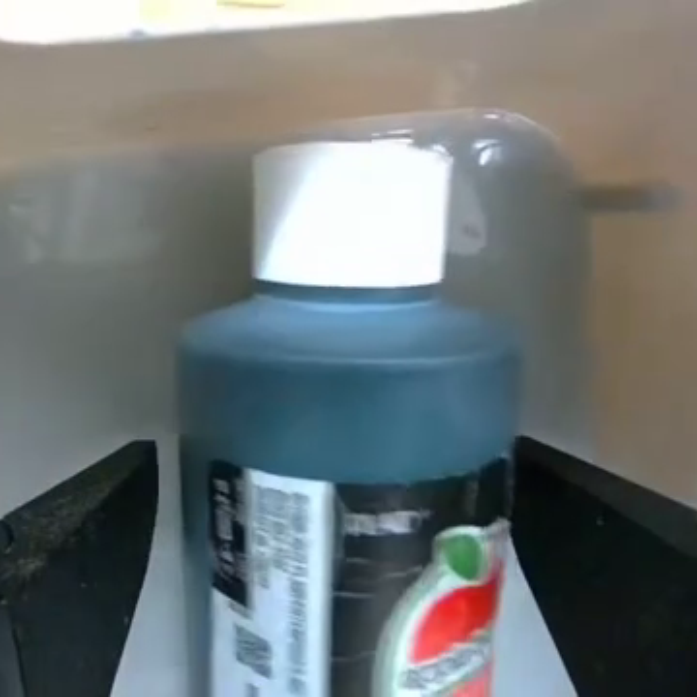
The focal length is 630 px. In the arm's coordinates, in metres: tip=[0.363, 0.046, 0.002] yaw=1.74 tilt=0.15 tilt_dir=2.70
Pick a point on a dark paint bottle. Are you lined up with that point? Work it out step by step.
Dark paint bottle: at (347, 506)
Where the gripper would land: (330, 464)
Gap right in the picture ≈ -0.004 m
Gap up in the picture ≈ 0.009 m, ignoring height (the point only appears below the landing spot because of the viewpoint)
Picture right, in the arm's axes = (cos(yaw), sin(yaw)) = (cos(1.74), sin(1.74)) = (-0.168, 0.986)
Picture up, in the arm's axes = (-sin(yaw), cos(yaw)) = (-0.986, -0.168)
Move = gap right · picture right + gap up · picture up = -0.004 · (-0.168, 0.986) + 0.009 · (-0.986, -0.168) = (-0.008, -0.005) m
Target = tip + move = (0.363, 0.046) + (-0.008, -0.005) = (0.355, 0.041) m
Distance to move = √((-0.008)² + (-0.005)²) = 0.009 m
Lined up (within 0.02 m)? 0.009 < 0.02, so yes
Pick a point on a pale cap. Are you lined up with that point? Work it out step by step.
Pale cap: at (353, 213)
Where the gripper would land: (330, 464)
Gap right in the picture ≈ -0.002 m
Gap up in the picture ≈ 0.043 m
Picture right, in the arm's axes = (cos(yaw), sin(yaw)) = (cos(1.74), sin(1.74)) = (-0.168, 0.986)
Picture up, in the arm's axes = (-sin(yaw), cos(yaw)) = (-0.986, -0.168)
Move = gap right · picture right + gap up · picture up = -0.002 · (-0.168, 0.986) + 0.043 · (-0.986, -0.168) = (-0.042, -0.009) m
Target = tip + move = (0.363, 0.046) + (-0.042, -0.009) = (0.321, 0.037) m
Distance to move = √((-0.042)² + (-0.009)²) = 0.043 m
Lined up (within 0.02 m)? 0.043 ≥ 0.02, so no
